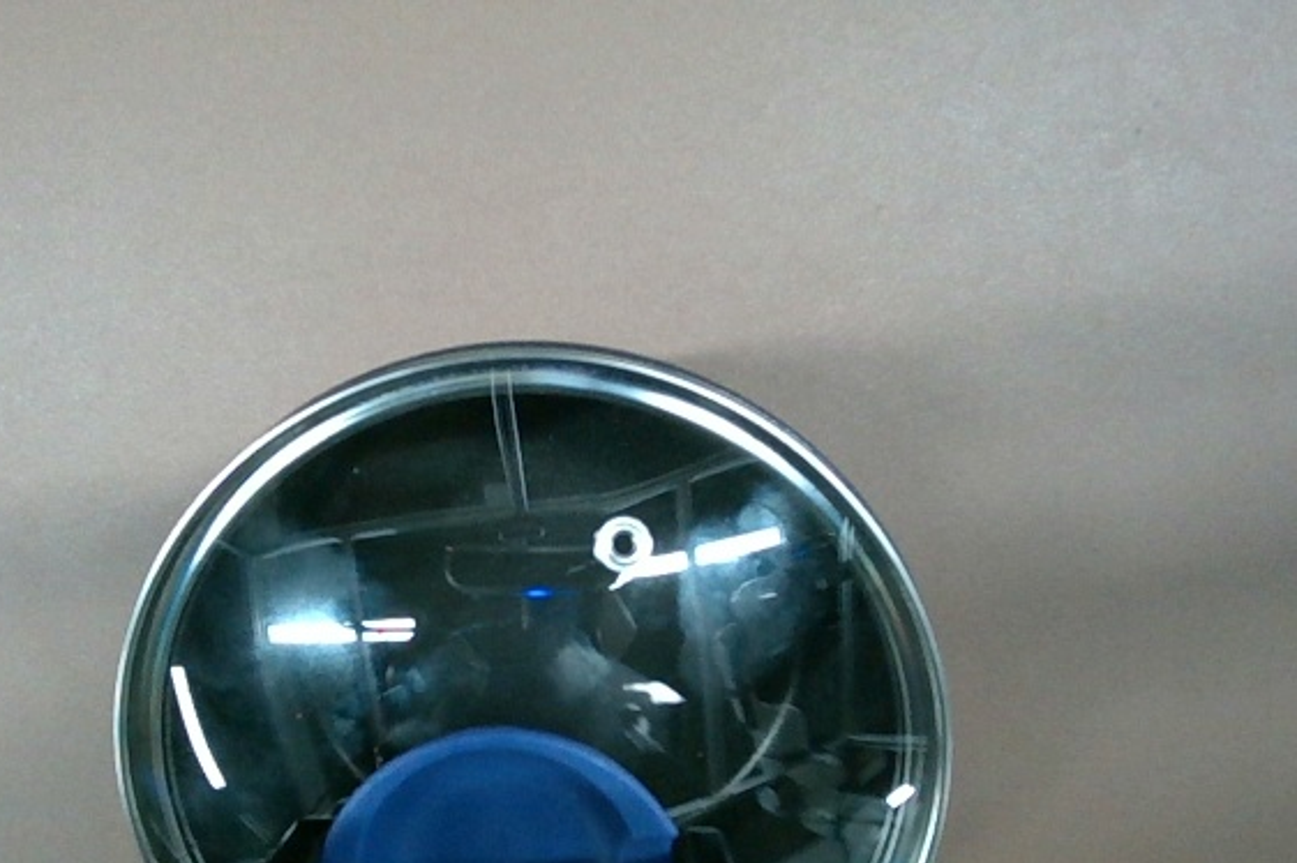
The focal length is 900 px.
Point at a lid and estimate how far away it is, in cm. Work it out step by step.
Position in the image: (571, 543)
Endpoints: (139, 608), (939, 678)
Apparent size = sqrt((939 - 139)^2 + (678 - 608)^2) = 803 px
Actual size: about 16.0 cm
Distance = focal length * actual size / apparent size = 900 * 16.0 / 803 = 17.9 cm
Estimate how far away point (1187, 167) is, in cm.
23.1
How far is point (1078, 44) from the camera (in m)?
0.225
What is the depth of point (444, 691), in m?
0.191
